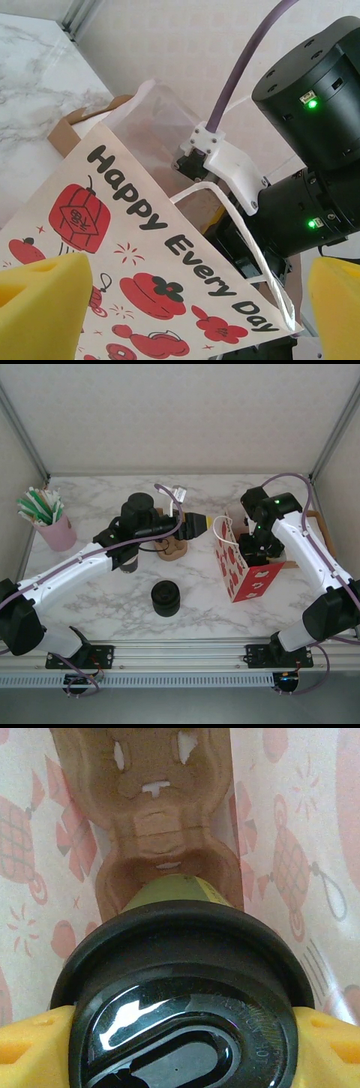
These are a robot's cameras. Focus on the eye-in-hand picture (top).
<question>What lateral offset do the fingertips have to make up to be aligned with the printed bag at (146,254) in inches?</question>
<answer>Should be 1.6 inches left.</answer>
<question>How far does the TCP still need to travel forward to reach the level of the printed bag at (146,254) in inches?</question>
<answer>3.4 inches along the approach axis.</answer>
